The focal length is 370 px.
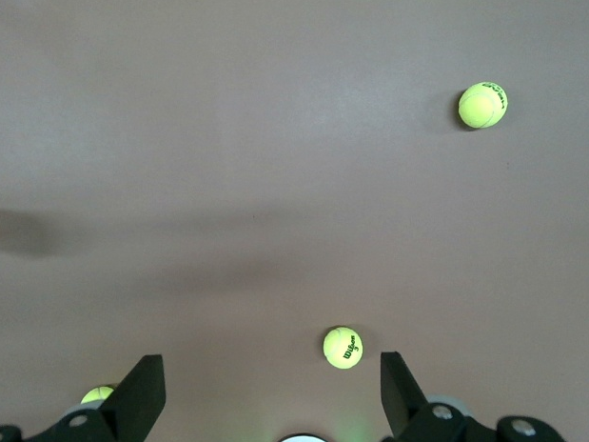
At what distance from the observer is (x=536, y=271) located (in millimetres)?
638

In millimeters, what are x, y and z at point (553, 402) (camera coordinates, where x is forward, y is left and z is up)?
(687, -492, -345)

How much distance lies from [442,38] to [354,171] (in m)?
0.246

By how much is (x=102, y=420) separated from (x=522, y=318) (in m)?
0.734

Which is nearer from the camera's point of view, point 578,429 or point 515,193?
point 515,193

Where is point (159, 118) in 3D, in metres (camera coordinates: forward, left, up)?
(0.608, 0.223, 0.169)

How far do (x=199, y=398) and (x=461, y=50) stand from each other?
770mm

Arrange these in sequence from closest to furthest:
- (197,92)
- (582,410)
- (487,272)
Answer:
(197,92), (487,272), (582,410)

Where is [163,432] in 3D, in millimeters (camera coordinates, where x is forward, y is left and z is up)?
(725, 262, -422)

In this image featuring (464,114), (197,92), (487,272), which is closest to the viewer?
(464,114)

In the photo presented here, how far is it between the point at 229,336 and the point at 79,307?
0.931 feet

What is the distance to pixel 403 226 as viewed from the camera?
0.631 meters

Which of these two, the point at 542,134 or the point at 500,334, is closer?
the point at 542,134

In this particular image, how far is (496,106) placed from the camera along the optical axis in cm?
53.3

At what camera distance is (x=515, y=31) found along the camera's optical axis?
56.6 cm

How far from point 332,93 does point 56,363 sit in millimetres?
714

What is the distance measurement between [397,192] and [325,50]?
0.257 meters

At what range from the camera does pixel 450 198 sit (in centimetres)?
61.9

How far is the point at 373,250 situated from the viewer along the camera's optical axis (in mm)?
640

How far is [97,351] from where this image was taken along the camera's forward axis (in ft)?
2.279

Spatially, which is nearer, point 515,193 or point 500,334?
point 515,193

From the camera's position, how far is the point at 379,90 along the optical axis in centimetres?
59.0

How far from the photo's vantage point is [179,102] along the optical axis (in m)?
0.603
